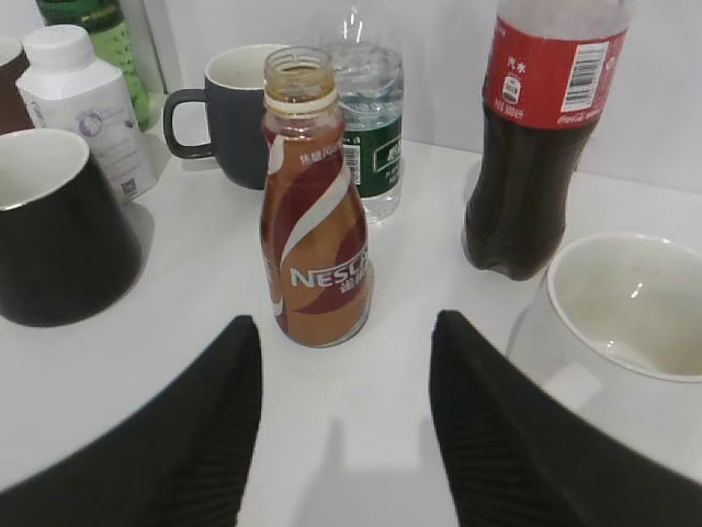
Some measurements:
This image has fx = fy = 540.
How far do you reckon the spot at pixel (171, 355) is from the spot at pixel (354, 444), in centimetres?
12.3 cm
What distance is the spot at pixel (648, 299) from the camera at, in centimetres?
26.5 cm
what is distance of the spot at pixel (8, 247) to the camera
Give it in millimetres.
288 mm
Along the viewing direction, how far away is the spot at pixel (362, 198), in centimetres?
37.4 cm
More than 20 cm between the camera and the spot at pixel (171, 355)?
Yes
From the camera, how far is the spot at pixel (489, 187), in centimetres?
32.6 cm
